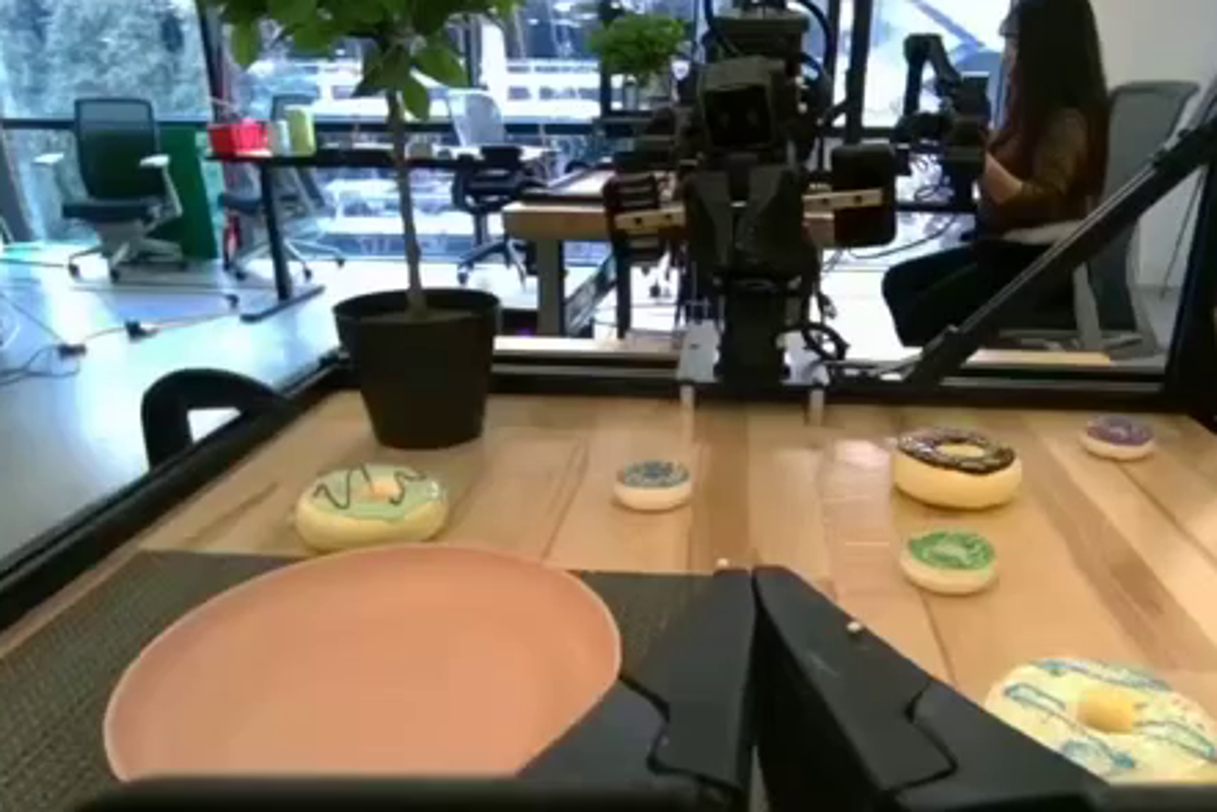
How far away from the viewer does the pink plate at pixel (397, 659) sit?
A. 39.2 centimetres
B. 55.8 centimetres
A.
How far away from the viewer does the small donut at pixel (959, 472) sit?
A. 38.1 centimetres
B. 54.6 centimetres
B.
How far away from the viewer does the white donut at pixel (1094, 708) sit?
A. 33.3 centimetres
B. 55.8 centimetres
A.
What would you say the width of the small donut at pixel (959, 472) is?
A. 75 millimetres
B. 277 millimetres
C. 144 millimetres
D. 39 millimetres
A.
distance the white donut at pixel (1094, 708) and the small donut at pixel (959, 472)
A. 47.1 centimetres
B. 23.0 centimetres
B.
